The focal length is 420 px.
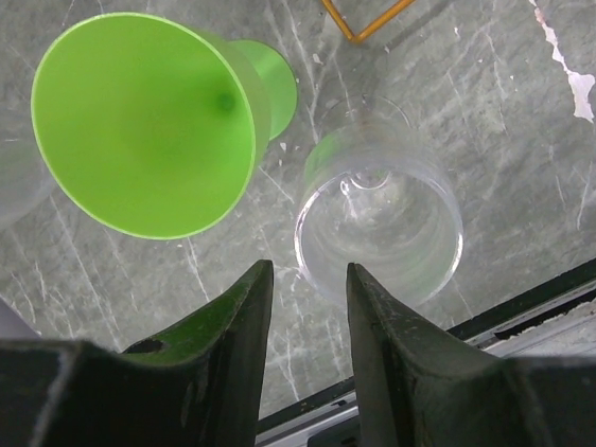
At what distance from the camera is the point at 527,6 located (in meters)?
0.260

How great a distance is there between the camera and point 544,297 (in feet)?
1.111

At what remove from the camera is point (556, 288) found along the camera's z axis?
0.335 metres

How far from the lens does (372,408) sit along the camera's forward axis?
0.324ft

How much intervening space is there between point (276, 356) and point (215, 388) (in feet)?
1.078

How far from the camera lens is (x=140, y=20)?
0.140 meters

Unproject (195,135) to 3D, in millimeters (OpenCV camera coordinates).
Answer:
(-58, -51, 239)

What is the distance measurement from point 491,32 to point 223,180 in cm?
21.0

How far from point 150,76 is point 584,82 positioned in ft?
0.913

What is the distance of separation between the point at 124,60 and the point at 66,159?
0.048m

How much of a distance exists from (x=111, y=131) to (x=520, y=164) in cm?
27.1

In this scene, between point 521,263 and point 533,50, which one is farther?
point 521,263

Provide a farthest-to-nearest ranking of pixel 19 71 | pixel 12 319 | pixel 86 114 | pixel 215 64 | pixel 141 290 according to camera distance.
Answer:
pixel 12 319 > pixel 141 290 > pixel 19 71 > pixel 215 64 > pixel 86 114

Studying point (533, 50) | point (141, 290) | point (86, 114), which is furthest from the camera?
point (141, 290)

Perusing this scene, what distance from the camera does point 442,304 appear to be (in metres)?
0.350

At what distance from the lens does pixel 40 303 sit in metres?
0.400

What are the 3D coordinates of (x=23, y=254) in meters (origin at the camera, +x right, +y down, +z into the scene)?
(-0.247, 0.028, 0.381)

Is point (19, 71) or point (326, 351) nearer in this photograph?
point (19, 71)

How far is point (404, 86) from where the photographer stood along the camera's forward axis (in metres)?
0.288

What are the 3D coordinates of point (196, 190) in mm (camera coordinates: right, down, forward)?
(-47, -16, 195)

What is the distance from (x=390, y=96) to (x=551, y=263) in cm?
18.7

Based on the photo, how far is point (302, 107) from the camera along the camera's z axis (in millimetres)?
302

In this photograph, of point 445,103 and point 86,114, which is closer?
point 86,114
